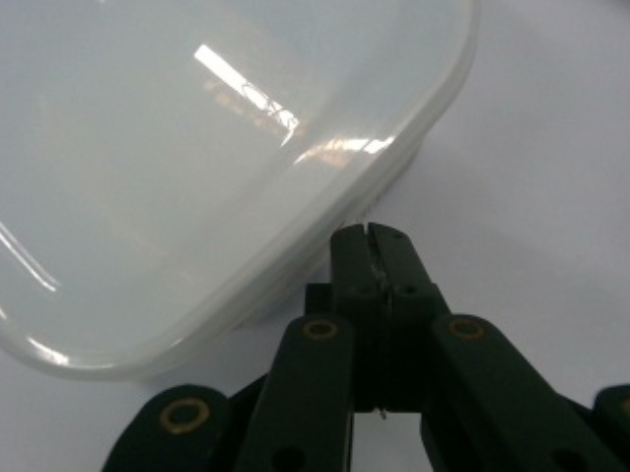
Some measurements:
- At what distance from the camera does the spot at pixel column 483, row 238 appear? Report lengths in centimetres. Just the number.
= 13.4
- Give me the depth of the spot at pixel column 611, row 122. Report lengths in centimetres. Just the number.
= 13.4
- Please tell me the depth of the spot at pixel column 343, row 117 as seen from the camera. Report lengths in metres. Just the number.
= 0.136
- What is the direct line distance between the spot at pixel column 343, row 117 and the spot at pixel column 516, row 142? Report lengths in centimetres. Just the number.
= 5.7
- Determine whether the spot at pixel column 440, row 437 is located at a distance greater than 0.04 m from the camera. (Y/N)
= Y
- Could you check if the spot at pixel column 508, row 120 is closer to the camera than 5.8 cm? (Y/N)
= N
